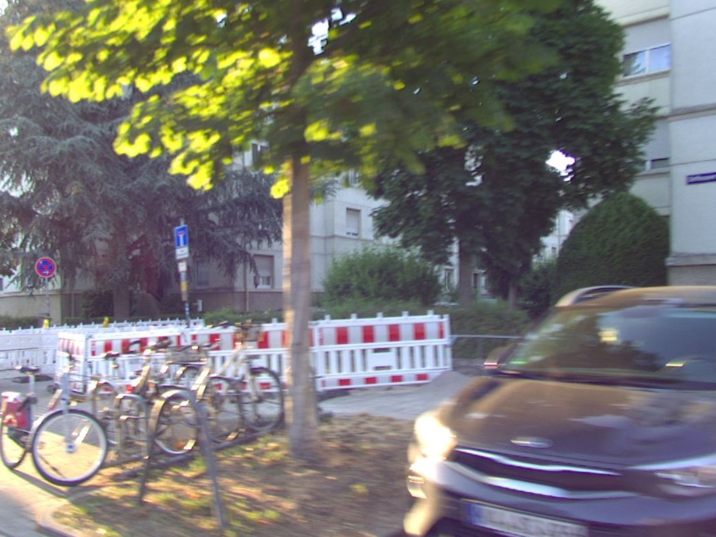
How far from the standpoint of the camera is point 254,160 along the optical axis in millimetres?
5388

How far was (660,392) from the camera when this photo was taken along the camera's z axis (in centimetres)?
329

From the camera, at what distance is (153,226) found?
23.7 meters

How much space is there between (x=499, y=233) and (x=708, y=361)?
907 cm

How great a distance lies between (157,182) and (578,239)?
12.4 meters

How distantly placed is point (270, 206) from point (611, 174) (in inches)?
631

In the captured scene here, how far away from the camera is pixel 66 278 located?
24.1m

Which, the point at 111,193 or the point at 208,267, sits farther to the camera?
the point at 208,267

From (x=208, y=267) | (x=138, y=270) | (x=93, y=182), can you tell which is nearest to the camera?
(x=93, y=182)

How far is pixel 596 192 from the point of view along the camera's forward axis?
1303 centimetres

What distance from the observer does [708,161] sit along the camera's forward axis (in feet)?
48.8

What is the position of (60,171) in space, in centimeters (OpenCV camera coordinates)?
(-944, -302, 2090)

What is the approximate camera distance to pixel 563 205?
12.8 meters

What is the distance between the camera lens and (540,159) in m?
11.6

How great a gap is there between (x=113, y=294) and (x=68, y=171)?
700 cm

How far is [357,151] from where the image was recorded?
527 centimetres

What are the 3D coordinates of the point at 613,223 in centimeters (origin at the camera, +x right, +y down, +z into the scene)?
(668, -114, 1877)

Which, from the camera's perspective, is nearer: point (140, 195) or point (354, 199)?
point (140, 195)

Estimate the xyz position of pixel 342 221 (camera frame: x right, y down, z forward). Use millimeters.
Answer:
(-963, -2604, 39267)

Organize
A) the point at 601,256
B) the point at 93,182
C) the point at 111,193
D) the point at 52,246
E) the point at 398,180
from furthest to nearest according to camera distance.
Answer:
the point at 398,180 > the point at 52,246 > the point at 93,182 > the point at 111,193 > the point at 601,256

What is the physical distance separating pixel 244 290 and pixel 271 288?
2326mm

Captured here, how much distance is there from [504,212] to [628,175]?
8.18 feet

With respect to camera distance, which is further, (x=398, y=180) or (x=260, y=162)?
(x=398, y=180)
